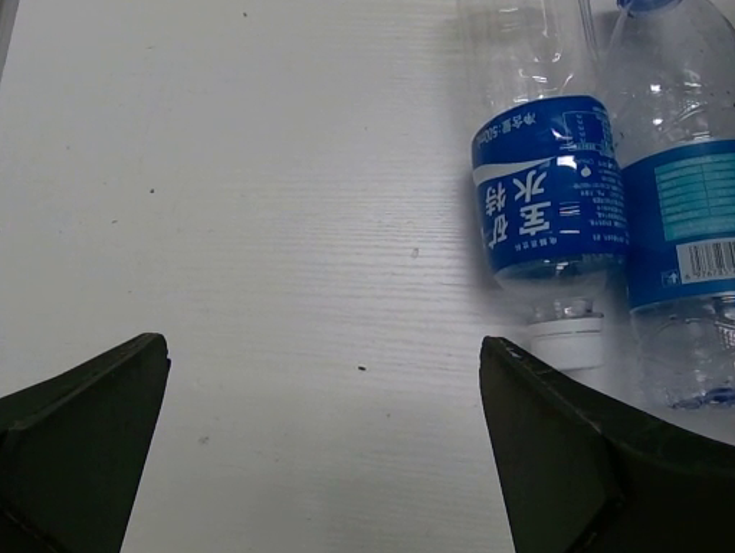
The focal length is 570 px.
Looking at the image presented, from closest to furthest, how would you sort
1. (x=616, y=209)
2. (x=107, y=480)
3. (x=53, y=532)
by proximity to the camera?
(x=53, y=532) → (x=107, y=480) → (x=616, y=209)

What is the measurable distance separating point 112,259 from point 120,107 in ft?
0.304

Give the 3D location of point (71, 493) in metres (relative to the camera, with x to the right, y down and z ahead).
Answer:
(-0.052, 0.038, 0.096)

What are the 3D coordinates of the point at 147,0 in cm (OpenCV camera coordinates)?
(-13.5, -16.9, 33.9)

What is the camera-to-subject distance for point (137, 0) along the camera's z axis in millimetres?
340

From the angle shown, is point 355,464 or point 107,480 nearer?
point 107,480

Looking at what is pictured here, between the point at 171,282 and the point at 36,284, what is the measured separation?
7.9 cm

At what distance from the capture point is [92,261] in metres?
0.303

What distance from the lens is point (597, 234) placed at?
232mm

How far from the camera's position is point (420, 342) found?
0.282 meters

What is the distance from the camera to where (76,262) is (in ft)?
0.998

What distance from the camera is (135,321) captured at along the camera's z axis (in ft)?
0.965

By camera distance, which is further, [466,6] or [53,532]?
[466,6]

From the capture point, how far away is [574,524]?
0.294 feet

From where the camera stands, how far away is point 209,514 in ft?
0.886

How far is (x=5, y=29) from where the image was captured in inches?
14.25

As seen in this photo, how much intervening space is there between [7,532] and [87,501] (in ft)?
0.081

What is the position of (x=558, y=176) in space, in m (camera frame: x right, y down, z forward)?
(0.078, -0.041, 0.234)

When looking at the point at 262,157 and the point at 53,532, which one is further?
the point at 262,157

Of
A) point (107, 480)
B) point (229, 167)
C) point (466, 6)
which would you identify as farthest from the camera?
point (229, 167)

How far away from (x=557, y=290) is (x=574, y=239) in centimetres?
2.8

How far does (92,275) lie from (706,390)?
0.976ft
